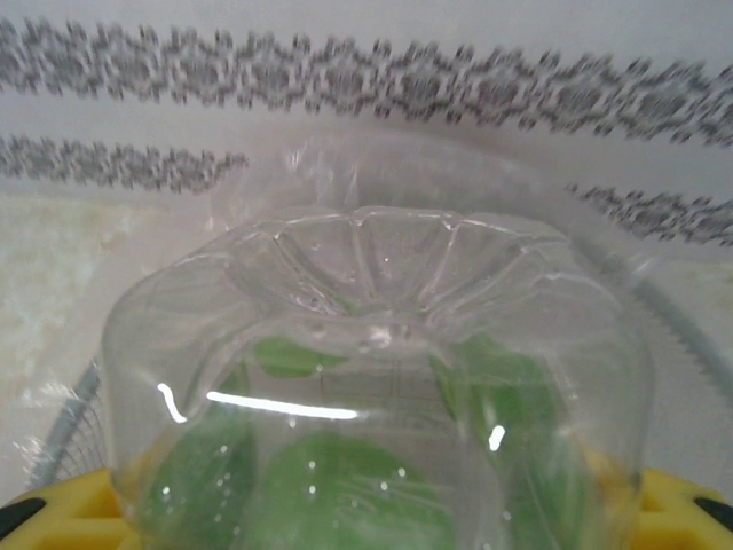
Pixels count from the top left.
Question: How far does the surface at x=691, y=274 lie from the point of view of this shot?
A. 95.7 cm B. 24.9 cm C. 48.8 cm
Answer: C. 48.8 cm

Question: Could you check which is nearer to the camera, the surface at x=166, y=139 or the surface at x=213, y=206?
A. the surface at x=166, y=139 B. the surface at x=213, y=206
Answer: B. the surface at x=213, y=206

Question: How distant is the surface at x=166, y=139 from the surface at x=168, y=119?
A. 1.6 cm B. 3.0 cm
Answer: B. 3.0 cm

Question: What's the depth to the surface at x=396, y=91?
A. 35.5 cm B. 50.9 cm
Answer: A. 35.5 cm

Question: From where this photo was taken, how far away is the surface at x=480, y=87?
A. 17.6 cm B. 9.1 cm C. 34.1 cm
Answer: C. 34.1 cm

